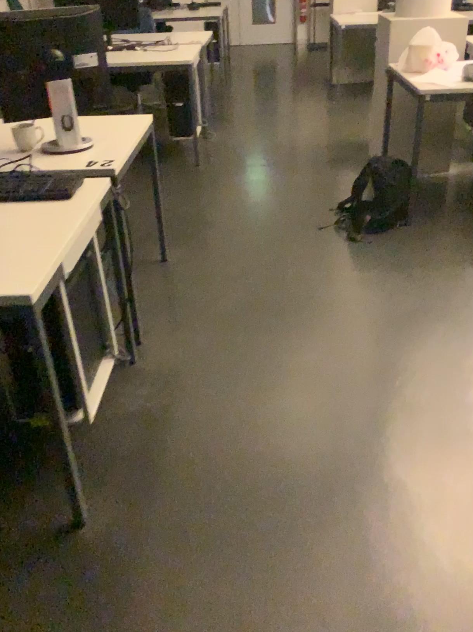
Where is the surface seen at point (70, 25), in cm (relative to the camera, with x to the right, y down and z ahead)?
(-60, -105, 220)

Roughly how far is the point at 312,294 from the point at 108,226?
1023 millimetres

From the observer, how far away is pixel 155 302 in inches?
110

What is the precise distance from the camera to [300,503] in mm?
1763

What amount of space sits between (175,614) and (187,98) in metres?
3.88

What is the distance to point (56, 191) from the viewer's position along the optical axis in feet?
6.35

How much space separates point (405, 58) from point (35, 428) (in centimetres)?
301

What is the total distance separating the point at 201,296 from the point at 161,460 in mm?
1037

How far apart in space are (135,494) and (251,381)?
64cm

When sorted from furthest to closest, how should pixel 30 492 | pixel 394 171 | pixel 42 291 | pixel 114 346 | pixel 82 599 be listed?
pixel 394 171
pixel 114 346
pixel 30 492
pixel 82 599
pixel 42 291

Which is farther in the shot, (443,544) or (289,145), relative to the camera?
(289,145)

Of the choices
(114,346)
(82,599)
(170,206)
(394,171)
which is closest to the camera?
(82,599)

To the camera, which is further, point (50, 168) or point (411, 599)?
point (50, 168)

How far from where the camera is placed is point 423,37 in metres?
3.54

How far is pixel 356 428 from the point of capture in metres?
2.02

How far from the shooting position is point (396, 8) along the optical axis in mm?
3788

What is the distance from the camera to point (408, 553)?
63.1 inches

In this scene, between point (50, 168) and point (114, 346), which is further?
point (114, 346)

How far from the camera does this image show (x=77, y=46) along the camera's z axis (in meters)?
2.23

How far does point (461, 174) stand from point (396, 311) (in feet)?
5.88

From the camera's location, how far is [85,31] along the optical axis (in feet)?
7.33

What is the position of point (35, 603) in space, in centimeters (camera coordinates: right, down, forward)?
(-49, 70, 154)

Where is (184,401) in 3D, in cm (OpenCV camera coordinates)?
(-18, 30, 218)
